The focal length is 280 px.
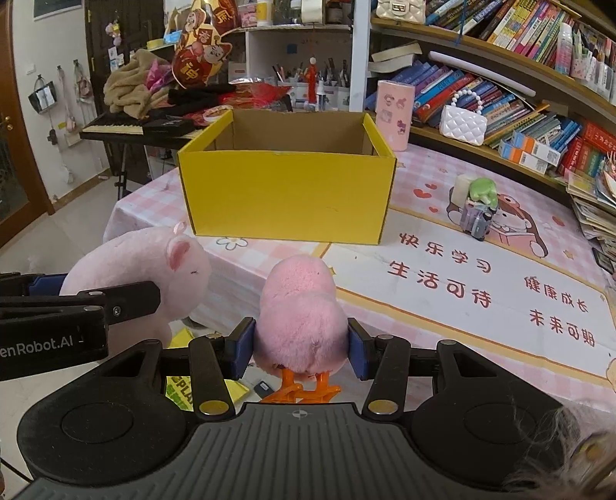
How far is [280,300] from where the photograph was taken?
12.9 centimetres

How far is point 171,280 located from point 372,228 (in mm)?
246

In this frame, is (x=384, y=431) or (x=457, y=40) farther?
(x=457, y=40)

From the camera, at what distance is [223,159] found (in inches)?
11.24

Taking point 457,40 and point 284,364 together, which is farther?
point 457,40

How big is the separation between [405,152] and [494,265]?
38.4 centimetres

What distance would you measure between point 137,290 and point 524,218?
609 millimetres

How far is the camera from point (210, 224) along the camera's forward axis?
347 mm

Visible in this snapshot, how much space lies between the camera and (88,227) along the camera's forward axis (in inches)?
64.63

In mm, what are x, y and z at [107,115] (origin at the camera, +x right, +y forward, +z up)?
(-841, 957, 620)

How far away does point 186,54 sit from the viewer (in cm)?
74.8

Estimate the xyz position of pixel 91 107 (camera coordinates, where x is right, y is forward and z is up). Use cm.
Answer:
(-175.9, 174.3, 127.0)

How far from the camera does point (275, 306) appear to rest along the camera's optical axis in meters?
0.12

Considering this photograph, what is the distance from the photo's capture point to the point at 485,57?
0.50 m

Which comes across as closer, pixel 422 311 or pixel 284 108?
pixel 422 311

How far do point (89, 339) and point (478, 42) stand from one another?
81.2 centimetres

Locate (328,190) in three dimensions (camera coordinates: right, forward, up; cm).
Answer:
(3.3, 30.4, 7.0)

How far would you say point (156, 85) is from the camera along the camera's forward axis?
913 millimetres

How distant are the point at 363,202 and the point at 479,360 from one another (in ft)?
0.84

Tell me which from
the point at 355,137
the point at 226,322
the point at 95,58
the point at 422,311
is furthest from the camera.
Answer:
the point at 95,58

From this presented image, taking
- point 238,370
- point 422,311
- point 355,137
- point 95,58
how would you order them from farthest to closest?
point 95,58 > point 355,137 > point 422,311 > point 238,370

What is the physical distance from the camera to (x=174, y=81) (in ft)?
3.04
